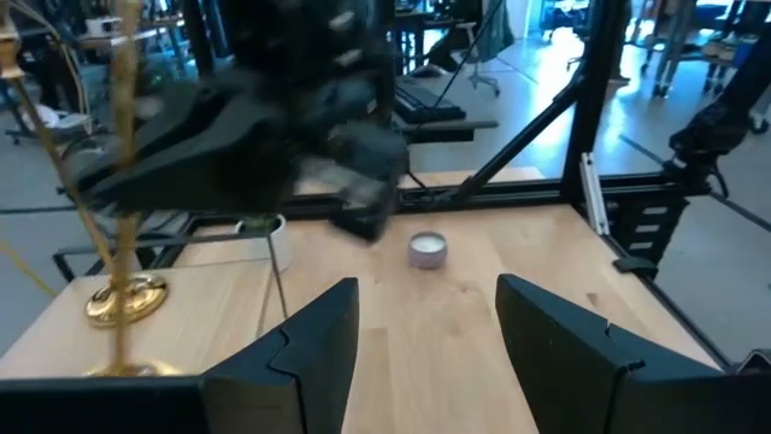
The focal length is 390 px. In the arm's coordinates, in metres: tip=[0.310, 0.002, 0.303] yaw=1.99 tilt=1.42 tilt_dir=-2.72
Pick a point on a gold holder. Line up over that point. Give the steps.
Gold holder: pixel (123, 217)
Spot straight below the gripper: below the image
Error right in the image ≈ -0.117 m
Error up in the image ≈ 0.051 m
Image right, in the arm's axes = (cos(yaw), sin(yaw)) = (cos(1.99), sin(1.99)) = (-0.407, 0.913)
Image up, in the arm's axes = (-sin(yaw), cos(yaw)) = (-0.913, -0.407)
Move = error right * image right + error up * image up = -0.117 * (-0.407, 0.913) + 0.051 * (-0.913, -0.407) = (0.001, -0.128) m
Goal = tip + move = (0.310, 0.002) + (0.001, -0.128) = (0.311, -0.126) m
Length of the move = sqrt(0.001^2 + (-0.128)^2) = 0.128 m
Lined up before the move (within 0.02 m)? 0.128 >= 0.02, so no
